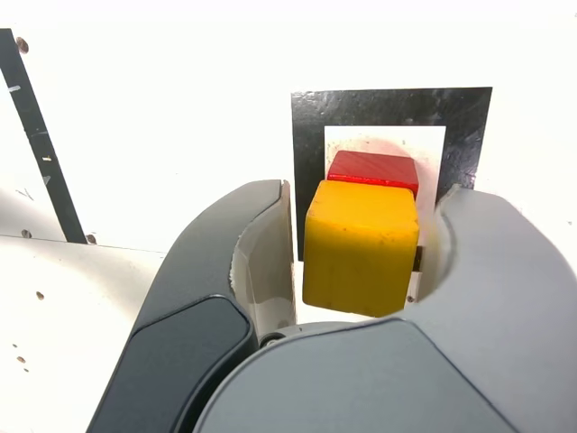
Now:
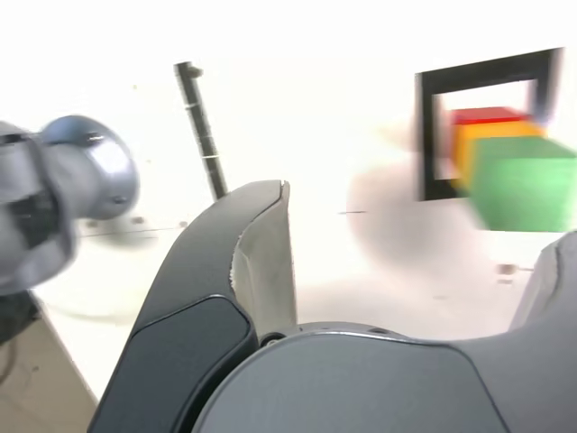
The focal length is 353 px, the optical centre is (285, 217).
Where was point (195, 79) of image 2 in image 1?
[19, 55]
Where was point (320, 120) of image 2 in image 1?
[172, 136]
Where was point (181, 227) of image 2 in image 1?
[24, 237]
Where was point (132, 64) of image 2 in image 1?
out of view
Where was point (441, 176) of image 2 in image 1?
hidden
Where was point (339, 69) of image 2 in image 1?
[192, 70]
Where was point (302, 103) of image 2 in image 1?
[149, 109]
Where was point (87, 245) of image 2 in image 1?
out of view
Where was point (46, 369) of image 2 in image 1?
out of view
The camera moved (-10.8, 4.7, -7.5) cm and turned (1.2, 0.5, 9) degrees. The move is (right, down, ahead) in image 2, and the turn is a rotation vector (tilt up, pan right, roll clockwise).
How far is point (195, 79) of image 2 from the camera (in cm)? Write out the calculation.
Same point in image 1: (19, 55)
Lens distortion: small
With the camera's turn undone = (19, 55) rotated by (-1.2, -0.5, -9) degrees = (-5, 106)
Parallax in x = -5 − 195 = -200 px
Pixels from centre = -5 − 285 = -290 px
Depth = (focal length × move right − pixels from centre × move ahead) / parallax = (353 × (-10.8) − (-290) × (-7.5)) / (-200) = (-3812.4 − 2175) / (-200) = -5987.4 / (-200) = 29.9 cm
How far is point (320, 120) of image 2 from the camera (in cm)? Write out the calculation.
Same point in image 1: (172, 136)
Lens distortion: small
With the camera's turn undone = (172, 136) rotated by (-1.2, -0.5, -9) degrees = (158, 162)
Parallax in x = 158 − 320 = -162 px
Pixels from centre = 158 − 285 = -127 px
Depth = (focal length × move right − pixels from centre × move ahead) / parallax = (353 × (-10.8) − (-127) × (-7.5)) / (-162) = (-3812.4 − 952.5) / (-162) = -4764.9 / (-162) = 29.4 cm
